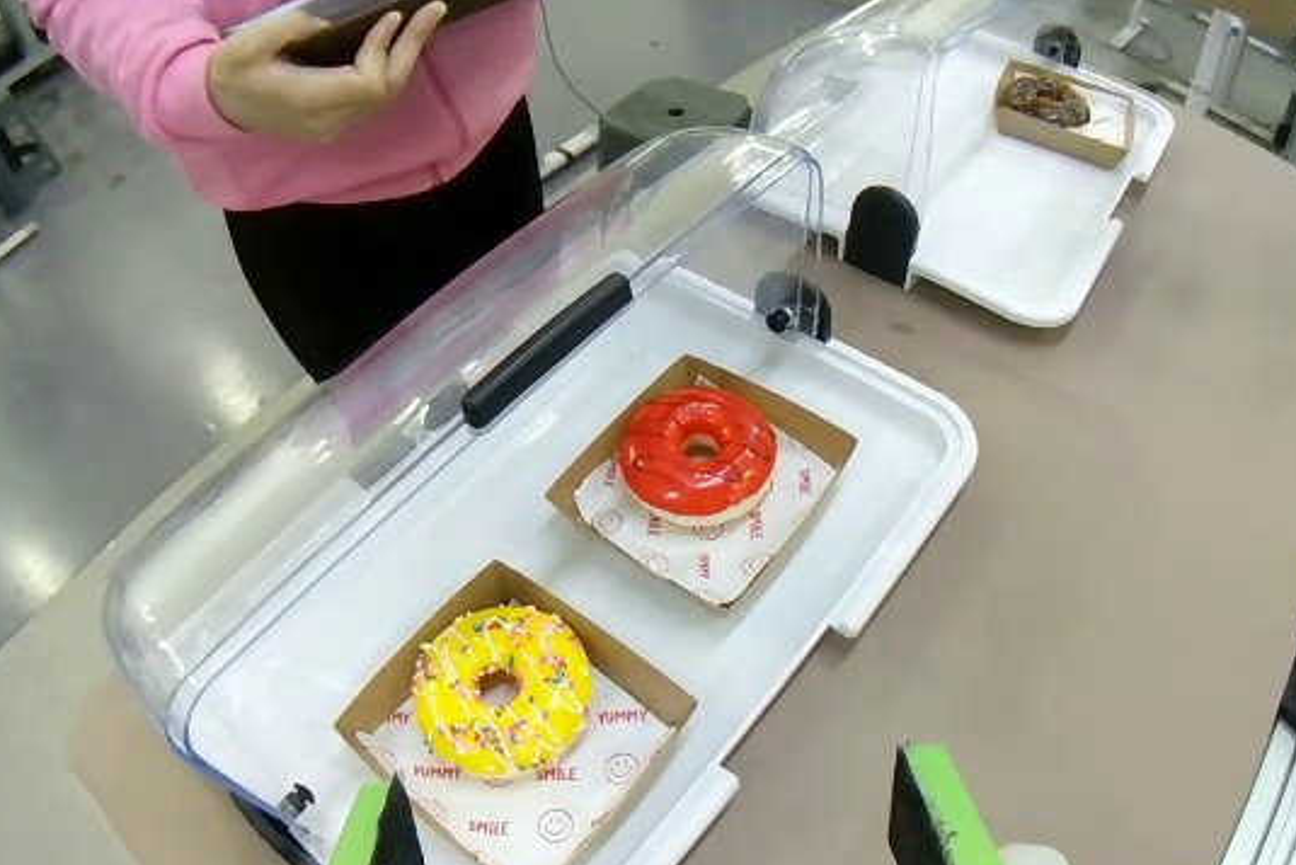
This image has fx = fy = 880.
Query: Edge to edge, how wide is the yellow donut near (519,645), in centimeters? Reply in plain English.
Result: Side to side, the width of the yellow donut near (519,645) is about 9.1 centimeters.
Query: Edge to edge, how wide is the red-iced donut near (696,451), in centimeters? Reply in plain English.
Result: Side to side, the width of the red-iced donut near (696,451) is about 9.1 centimeters.
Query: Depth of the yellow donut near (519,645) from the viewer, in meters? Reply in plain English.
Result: In camera coordinates, the yellow donut near (519,645) has a depth of 0.444 meters.
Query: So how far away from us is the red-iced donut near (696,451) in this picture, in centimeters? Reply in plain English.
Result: Seen from the camera, the red-iced donut near (696,451) lies at a depth of 51.8 centimeters.
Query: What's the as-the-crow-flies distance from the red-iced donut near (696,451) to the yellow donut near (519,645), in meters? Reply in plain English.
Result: The distance from the red-iced donut near (696,451) to the yellow donut near (519,645) is 0.160 meters.
